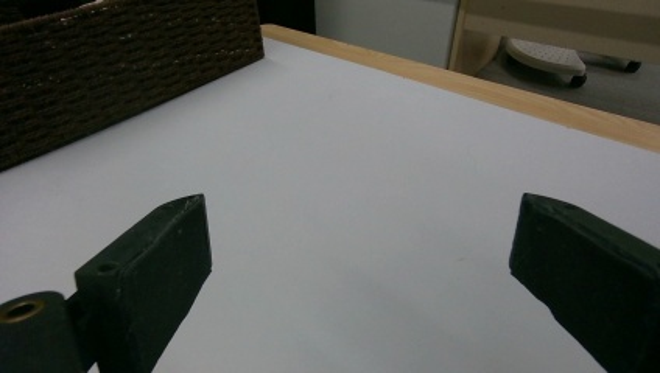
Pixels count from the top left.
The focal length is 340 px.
closer one? the point at (100, 83) / the point at (200, 184)
The point at (200, 184)
Find the distance between the point at (366, 350) and the camera. Roughly is fine.
20 cm
What distance separates the point at (200, 184) from the point at (52, 148)? Roughly is fine.
20 cm
